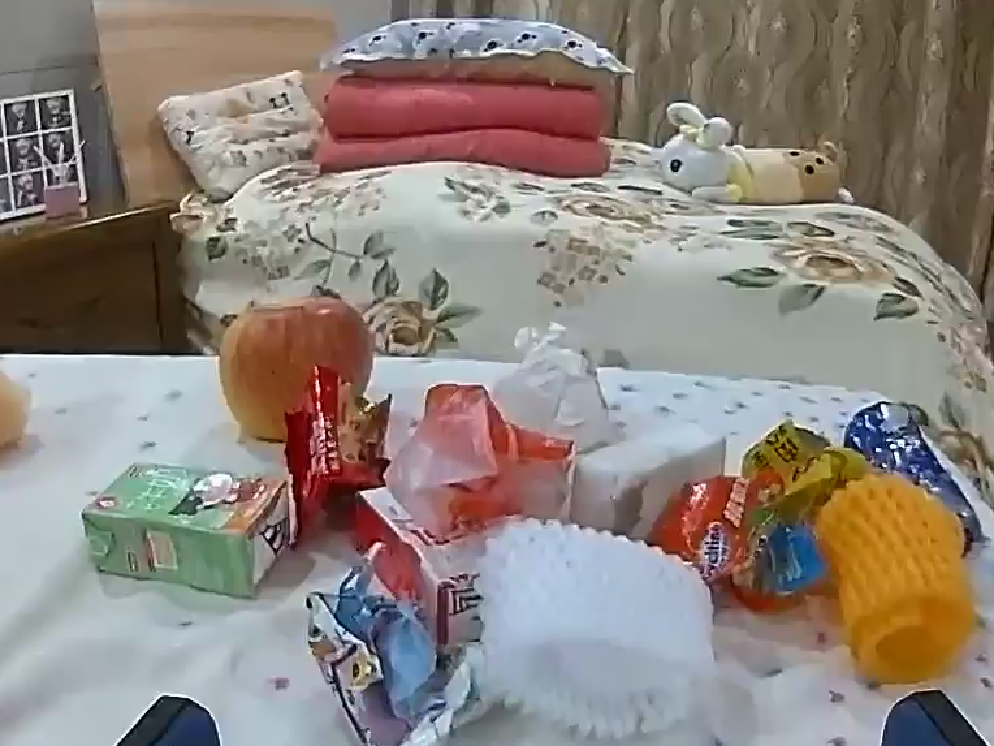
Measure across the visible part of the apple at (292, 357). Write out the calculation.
True size ≈ 9.1 cm
Edge pixels: (225, 398), (362, 316)
Size in pixels = √((362 − 225)² + (398 − 316)²) = 160 px
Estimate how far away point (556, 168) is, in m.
1.448
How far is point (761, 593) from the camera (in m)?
0.322
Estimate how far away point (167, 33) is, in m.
1.440
